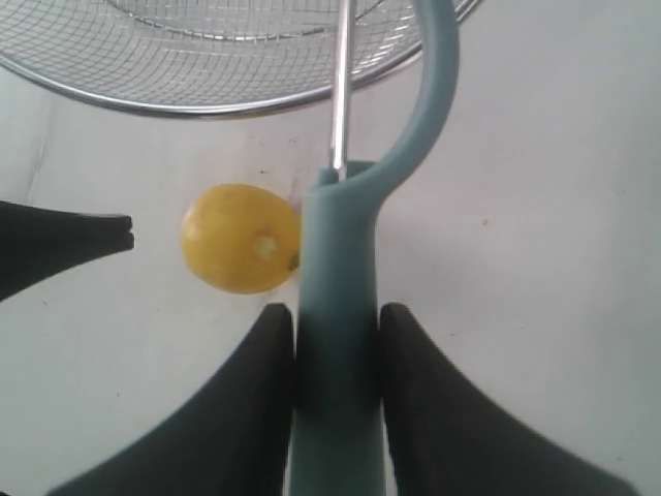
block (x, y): Not in frame
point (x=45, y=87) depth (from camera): 26.0 centimeters
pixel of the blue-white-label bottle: Not in frame
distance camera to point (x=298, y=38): 27.2 centimeters
